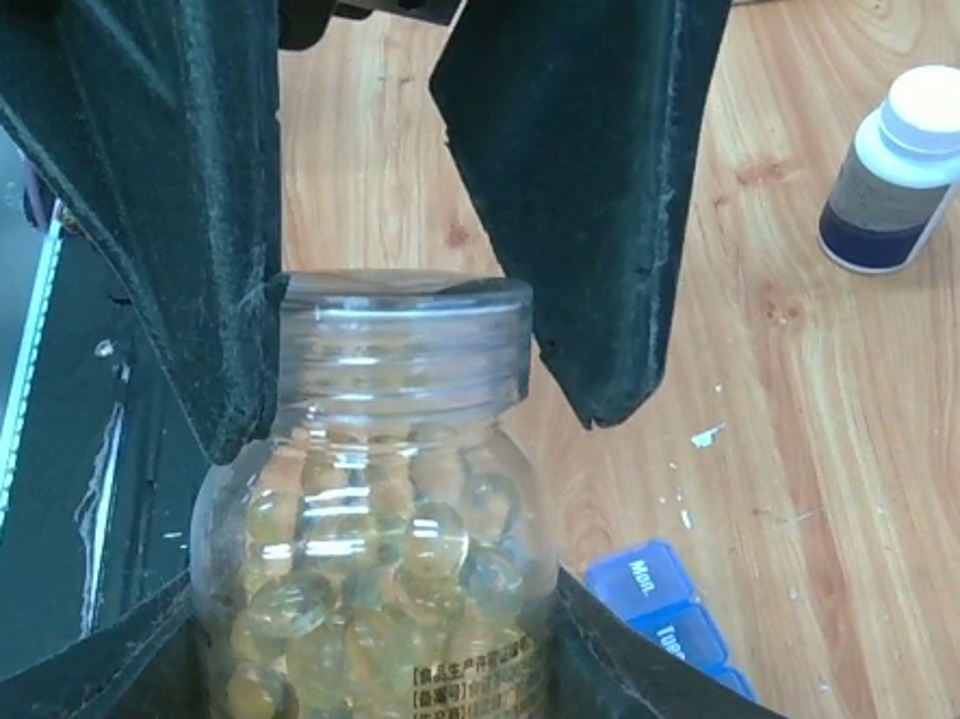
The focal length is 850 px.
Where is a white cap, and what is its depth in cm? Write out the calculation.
Position in the image: (937, 102)
Opposite edges: (914, 151), (955, 69)
Apparent size = √((955 − 914)² + (151 − 69)²) = 92 px
Real size ≈ 3.8 cm
Depth = focal length × real size / apparent size = 850 × 3.8 / 92 = 35.1 cm
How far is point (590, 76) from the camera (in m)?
0.12
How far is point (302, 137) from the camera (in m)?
0.51
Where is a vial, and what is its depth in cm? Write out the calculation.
Position in the image: (913, 152)
Opposite edges: (854, 138), (952, 198)
Apparent size = √((952 − 854)² + (198 − 138)²) = 115 px
Real size ≈ 5.0 cm
Depth = focal length × real size / apparent size = 850 × 5.0 / 115 = 37.0 cm
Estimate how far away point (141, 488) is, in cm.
41.6
